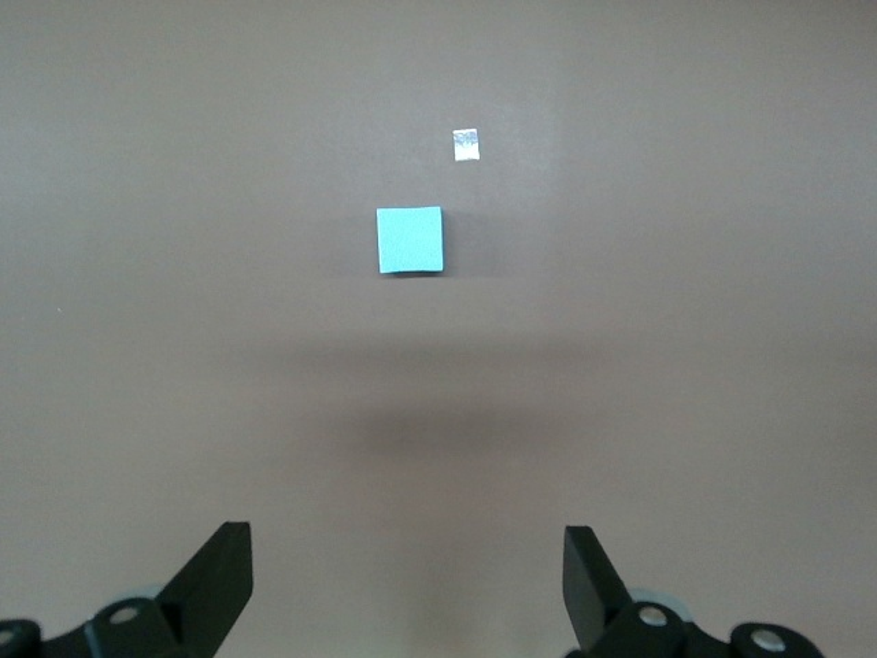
Query: To grasp the blue block, what opening width is needed? Give it in cm. Number only.
Result: 6.1
Query: How far away does the blue block sit from the point where this was shot? Give it in cm. Number only.
Result: 50.9
